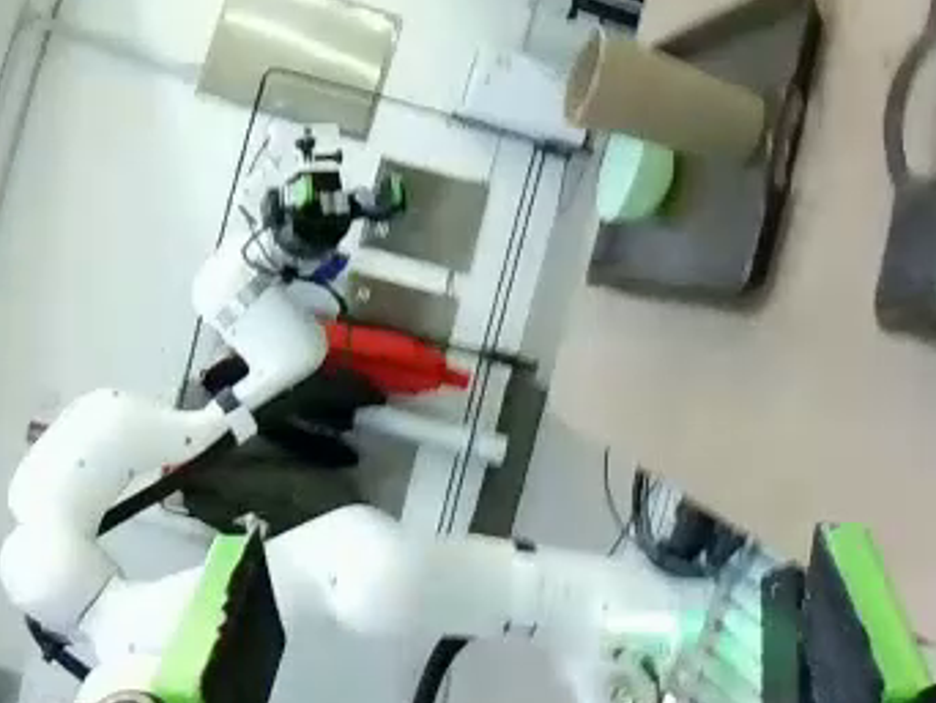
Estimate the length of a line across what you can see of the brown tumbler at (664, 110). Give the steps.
True size: about 7.0 cm
Edge pixels: (656, 141), (678, 59)
Size in pixels = sqrt((678 - 656)^2 + (141 - 59)^2) = 85 px
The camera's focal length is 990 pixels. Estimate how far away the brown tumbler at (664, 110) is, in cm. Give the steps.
Depth = focal length * true size / size in pixels = 990 * 7.0 / 85 = 81.5 cm
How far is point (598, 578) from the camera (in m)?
1.023
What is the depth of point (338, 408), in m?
4.373
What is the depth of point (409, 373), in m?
4.380
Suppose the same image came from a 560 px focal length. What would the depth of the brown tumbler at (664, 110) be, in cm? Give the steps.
Depth = focal length * true size / size in pixels = 560 * 7.0 / 85 = 46.1 cm
